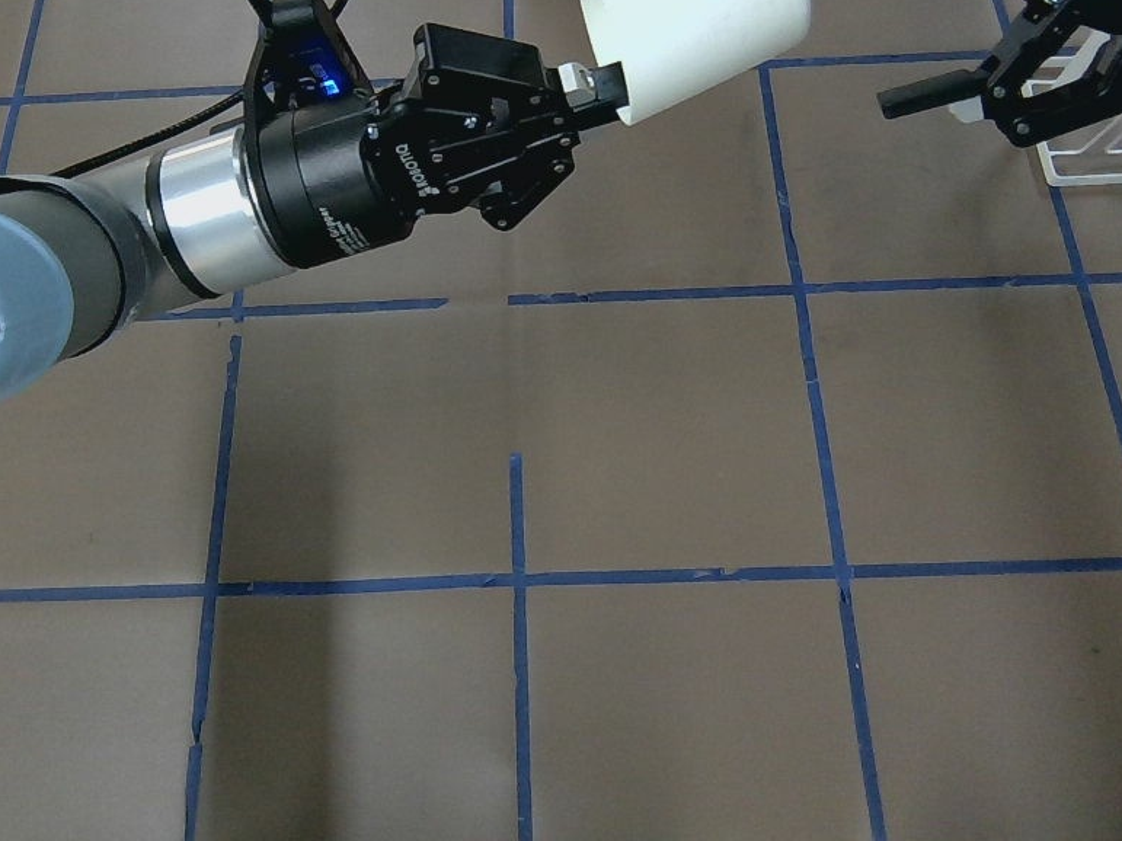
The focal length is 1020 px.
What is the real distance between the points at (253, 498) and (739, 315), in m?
0.43
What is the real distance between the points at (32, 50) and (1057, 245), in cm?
98.8
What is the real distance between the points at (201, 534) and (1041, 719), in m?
0.64
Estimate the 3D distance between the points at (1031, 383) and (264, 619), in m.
0.64
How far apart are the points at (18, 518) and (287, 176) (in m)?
0.53
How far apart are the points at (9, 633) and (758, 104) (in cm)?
78.5
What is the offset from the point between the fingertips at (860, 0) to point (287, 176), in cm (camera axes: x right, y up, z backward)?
-24.5, -6.9, -3.3
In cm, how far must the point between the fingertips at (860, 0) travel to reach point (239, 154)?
27.8
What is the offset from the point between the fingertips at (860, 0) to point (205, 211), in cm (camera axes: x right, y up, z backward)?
-28.4, -8.4, -4.1
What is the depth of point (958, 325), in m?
0.85
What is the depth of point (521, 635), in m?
0.77
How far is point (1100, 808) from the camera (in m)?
0.70
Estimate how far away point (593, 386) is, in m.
0.84
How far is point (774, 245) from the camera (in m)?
0.90
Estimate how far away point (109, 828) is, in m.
0.73
